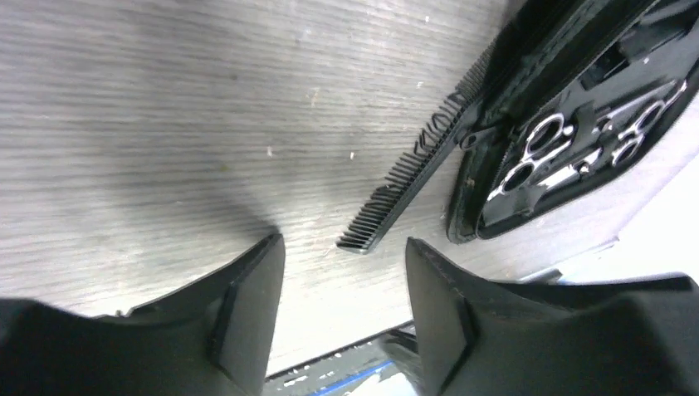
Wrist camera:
What's the z-distance of the point at column 339, row 263 from the camera, in centimetres? Roughly is fine. Write numbers in words.
nineteen centimetres

need distance the point at column 172, row 103 to the point at column 138, row 193
Measure in centimetres. Roughly is fine. Write numbers in words.
three centimetres

Which sits further from the lens, the point at column 203, row 67 or the point at column 293, row 329?
the point at column 293, row 329

Find the distance between the point at column 172, row 103 and the camera. Measure in centimetres. Roughly is fine. Write numbers in words.
nine centimetres

Give me the range from the camera to the point at column 378, row 240. Measure in centimetres. Roughly is fine. Write numbers in words.
nineteen centimetres

Tell me the distance from the camera to the point at column 138, row 193. Measure in centimetres. Roughly is fine. Write numbers in words.
ten centimetres

Tell me how far it is between the point at column 203, row 67 and the point at column 339, row 263. Measure in centimetres. Roughly is fine. Write numbers in words.
twelve centimetres

What's the depth of the point at column 300, row 144 in this frame, in centimetres? Roughly is fine. Write numbers in words.
twelve centimetres

